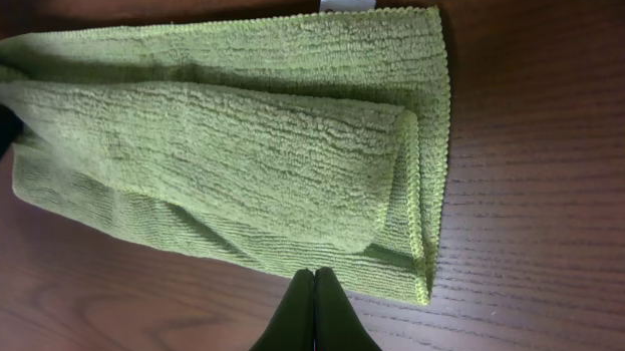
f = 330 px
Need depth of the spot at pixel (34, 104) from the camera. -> 18cm
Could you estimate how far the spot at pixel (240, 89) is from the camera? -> 14cm
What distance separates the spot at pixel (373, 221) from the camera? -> 13cm
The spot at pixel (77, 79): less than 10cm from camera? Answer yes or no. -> no
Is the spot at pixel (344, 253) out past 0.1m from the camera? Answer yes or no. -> yes
